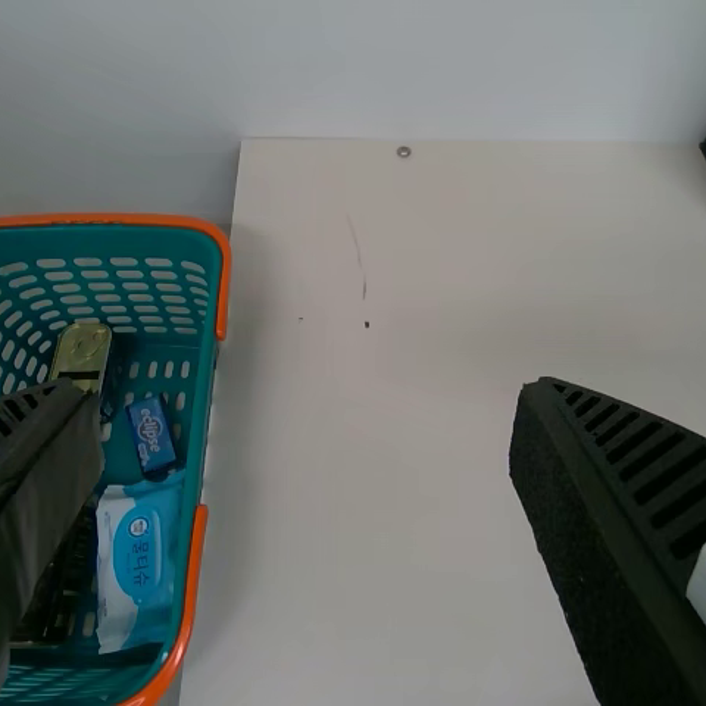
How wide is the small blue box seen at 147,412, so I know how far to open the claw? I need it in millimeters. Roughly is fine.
roughly 35 millimeters
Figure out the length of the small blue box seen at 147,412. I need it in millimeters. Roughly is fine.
roughly 83 millimeters
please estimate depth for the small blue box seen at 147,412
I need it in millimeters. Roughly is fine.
roughly 584 millimeters
